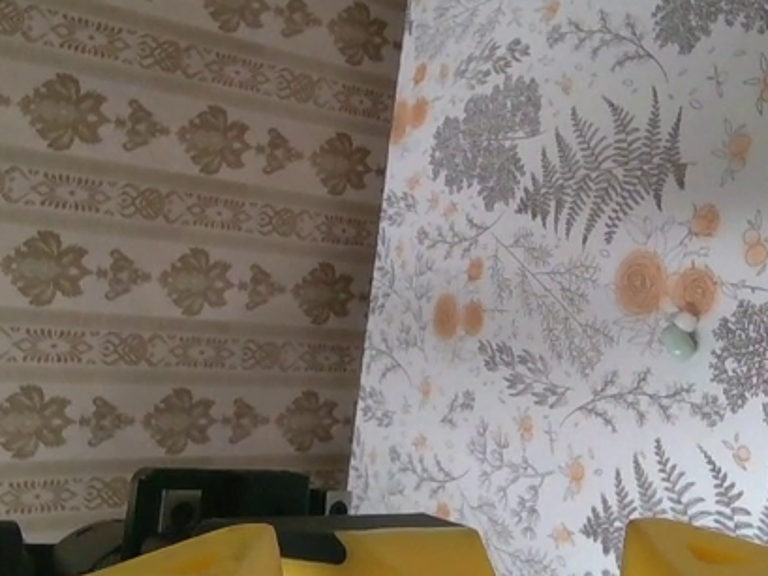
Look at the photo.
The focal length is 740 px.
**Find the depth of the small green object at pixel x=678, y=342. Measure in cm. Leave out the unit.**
40.1

